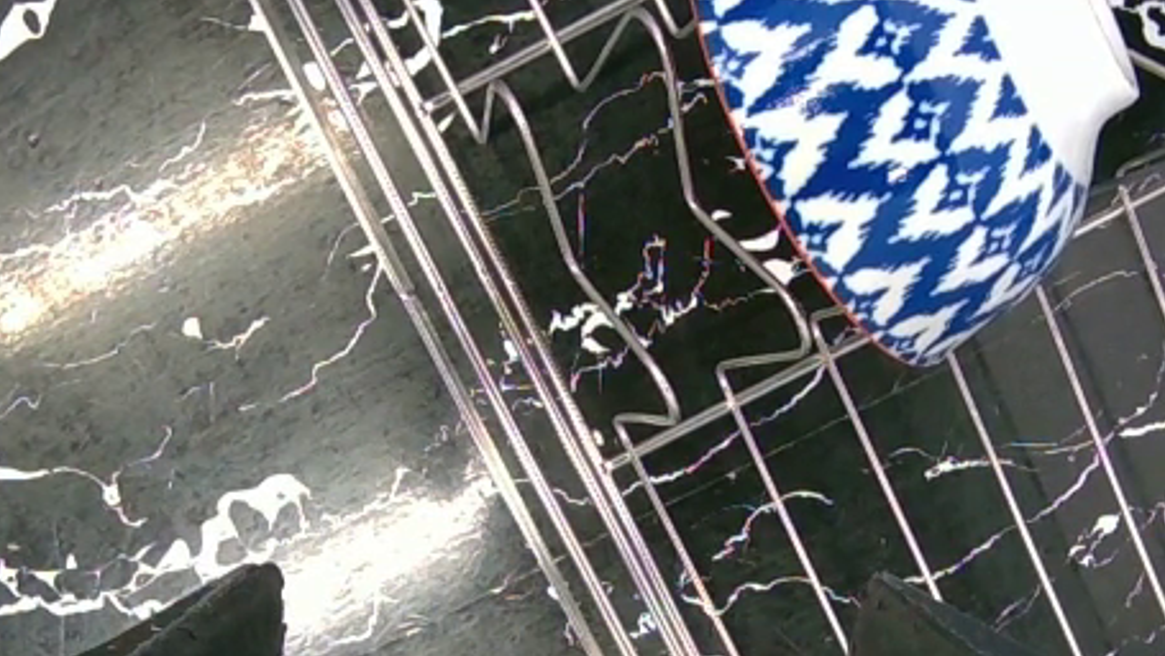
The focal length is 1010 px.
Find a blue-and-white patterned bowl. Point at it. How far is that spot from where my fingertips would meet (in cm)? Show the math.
Where the fingertips would meet: pixel (558, 598), depth ≈ 14.9 cm
Blue-and-white patterned bowl: pixel (894, 85), depth ≈ 17.5 cm
Forward = object depth − fingertip depth = 17.5 − 14.9 = 2.6 cm
Right of the fingertips ≈ 5.8 cm
Down from the fingertips ≈ -8.6 cm
Straight-line distance = √(forward² + right² + down²) = √(2.6² + 5.8² + (-8.6)²) = 10.7 cm
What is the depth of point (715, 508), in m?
0.310
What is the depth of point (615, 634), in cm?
31.6
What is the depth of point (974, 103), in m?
0.176
